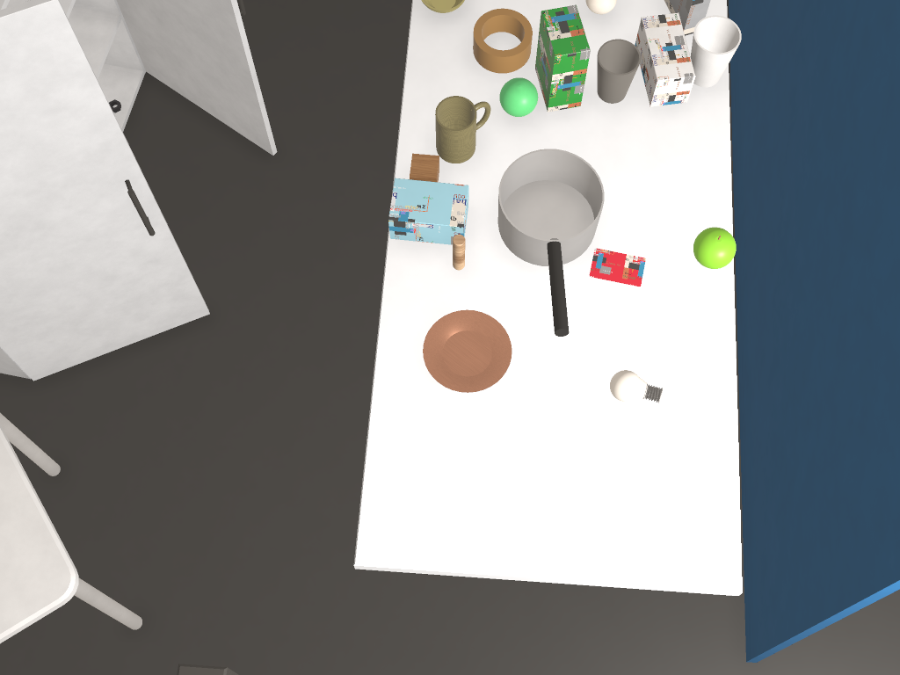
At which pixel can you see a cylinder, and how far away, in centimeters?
(459, 252), 184.3 centimeters

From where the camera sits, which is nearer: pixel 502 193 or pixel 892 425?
pixel 892 425

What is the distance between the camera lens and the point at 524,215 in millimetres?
1937

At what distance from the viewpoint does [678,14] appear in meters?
2.004

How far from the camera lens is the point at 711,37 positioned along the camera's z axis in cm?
200.4

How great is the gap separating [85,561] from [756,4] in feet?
6.191

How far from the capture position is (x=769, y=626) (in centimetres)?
212.7

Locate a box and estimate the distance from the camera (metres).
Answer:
[428, 211], 1.869 metres

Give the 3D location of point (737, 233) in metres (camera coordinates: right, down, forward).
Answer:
(0.655, -0.237, 2.620)

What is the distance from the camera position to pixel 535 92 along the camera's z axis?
1.975 m

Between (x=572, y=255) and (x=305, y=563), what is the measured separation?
2.997ft

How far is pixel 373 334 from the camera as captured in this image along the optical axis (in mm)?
2560

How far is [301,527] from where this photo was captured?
2.393 m

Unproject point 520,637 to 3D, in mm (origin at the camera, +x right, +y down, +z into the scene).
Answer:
(142, 601, 2305)

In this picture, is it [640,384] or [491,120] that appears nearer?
[640,384]

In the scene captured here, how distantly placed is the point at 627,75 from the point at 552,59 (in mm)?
138

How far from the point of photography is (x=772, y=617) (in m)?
2.107

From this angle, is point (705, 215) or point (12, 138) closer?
point (12, 138)

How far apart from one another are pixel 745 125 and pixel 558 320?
3.640 ft
